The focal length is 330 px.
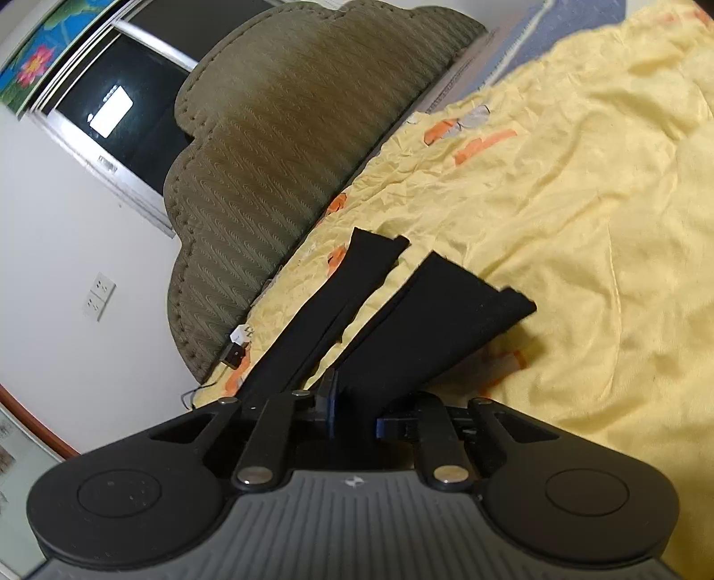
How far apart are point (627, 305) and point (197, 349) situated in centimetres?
126.3

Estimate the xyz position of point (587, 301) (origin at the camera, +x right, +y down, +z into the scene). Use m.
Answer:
(0.094, 0.002, 0.109)

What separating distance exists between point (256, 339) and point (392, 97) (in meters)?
1.16

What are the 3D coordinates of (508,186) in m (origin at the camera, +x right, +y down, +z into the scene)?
(0.103, -0.073, 0.194)

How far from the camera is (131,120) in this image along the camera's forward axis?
1.02m

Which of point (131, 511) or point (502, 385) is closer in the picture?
point (131, 511)

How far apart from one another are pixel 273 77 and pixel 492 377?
1.34 m

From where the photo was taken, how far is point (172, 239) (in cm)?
110.7

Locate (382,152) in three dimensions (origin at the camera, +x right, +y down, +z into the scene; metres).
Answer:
(0.069, -0.333, 0.718)

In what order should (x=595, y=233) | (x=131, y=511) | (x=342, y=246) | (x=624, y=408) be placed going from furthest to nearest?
(x=342, y=246) → (x=595, y=233) → (x=624, y=408) → (x=131, y=511)

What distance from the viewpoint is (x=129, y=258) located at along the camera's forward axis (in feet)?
3.48

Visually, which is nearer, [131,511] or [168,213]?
[131,511]

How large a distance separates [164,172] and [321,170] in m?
0.64

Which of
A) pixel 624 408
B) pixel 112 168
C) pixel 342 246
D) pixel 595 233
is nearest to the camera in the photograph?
pixel 624 408

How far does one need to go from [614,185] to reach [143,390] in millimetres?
1475

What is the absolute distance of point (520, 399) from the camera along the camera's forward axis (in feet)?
0.37

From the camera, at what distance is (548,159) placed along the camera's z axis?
16.9 centimetres

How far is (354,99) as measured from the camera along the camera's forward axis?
1175 millimetres

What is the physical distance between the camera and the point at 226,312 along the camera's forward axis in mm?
1155

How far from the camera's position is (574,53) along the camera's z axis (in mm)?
241

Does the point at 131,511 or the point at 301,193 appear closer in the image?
the point at 131,511

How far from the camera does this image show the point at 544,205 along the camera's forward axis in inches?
6.23

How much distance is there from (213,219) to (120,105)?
75.0cm
